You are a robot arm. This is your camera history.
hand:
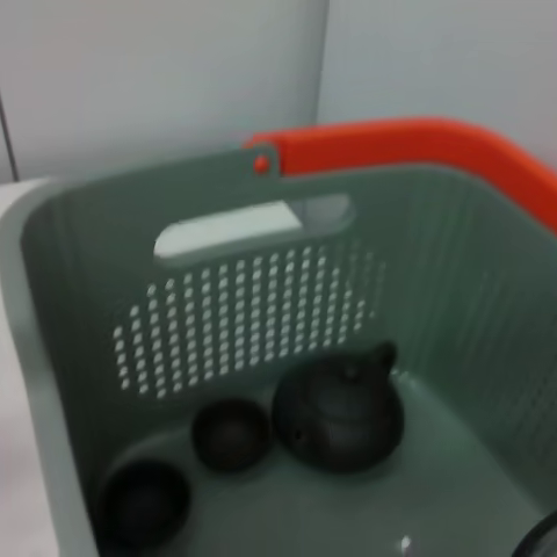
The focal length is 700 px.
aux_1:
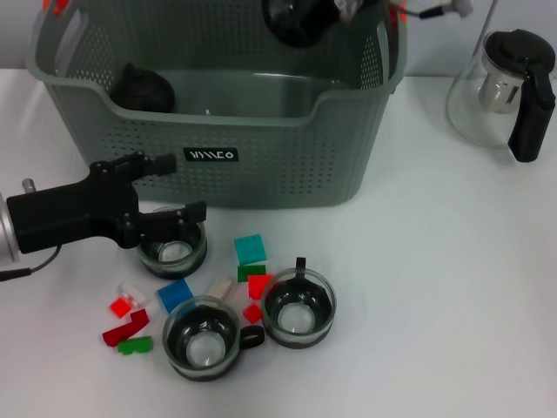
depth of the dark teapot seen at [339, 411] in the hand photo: 0.40 m.
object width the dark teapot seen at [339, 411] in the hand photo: 0.08 m.
